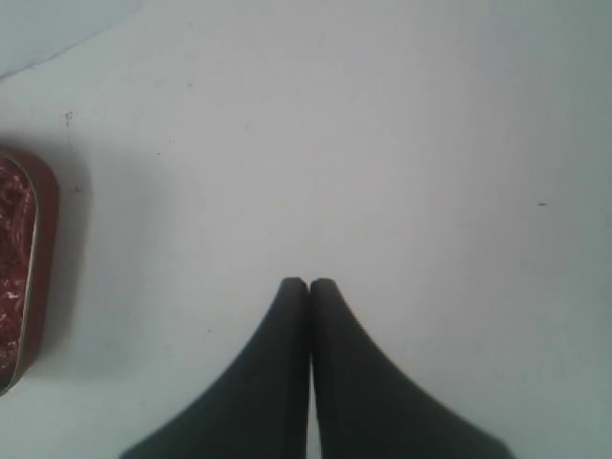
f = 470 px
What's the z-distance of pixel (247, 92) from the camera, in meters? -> 0.244 m
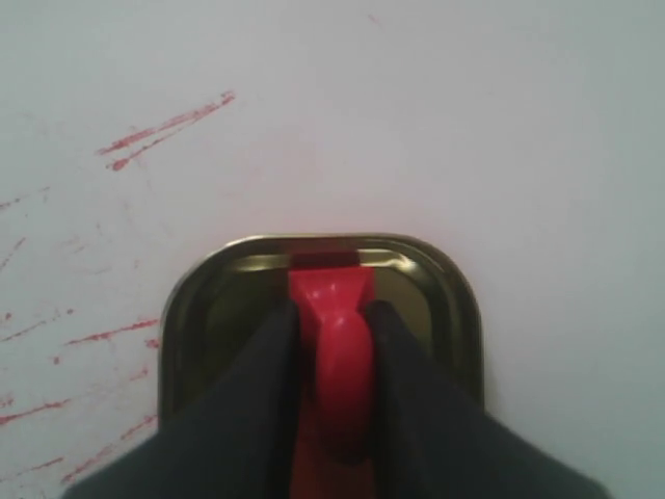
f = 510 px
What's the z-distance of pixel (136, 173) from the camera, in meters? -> 0.141 m
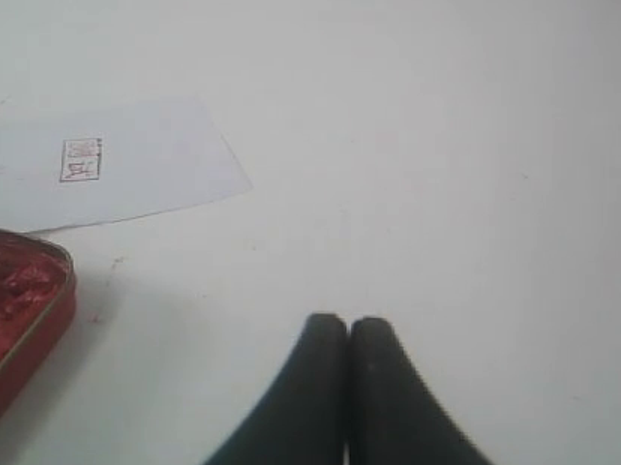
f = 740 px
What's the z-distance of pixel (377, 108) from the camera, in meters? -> 0.466 m
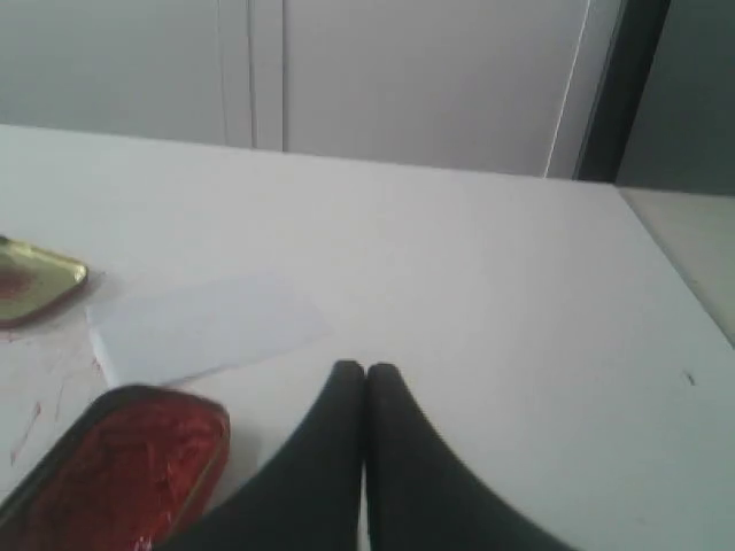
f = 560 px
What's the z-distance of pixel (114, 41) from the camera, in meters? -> 1.048 m
